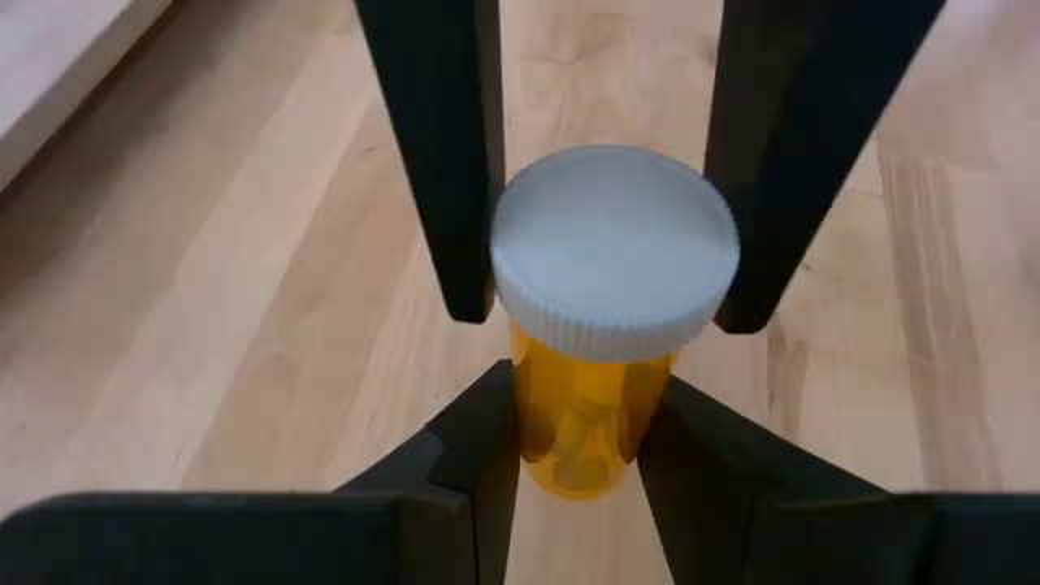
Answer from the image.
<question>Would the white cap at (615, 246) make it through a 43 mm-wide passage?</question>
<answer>yes</answer>
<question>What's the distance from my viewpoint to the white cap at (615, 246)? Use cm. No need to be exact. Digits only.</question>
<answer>5</answer>
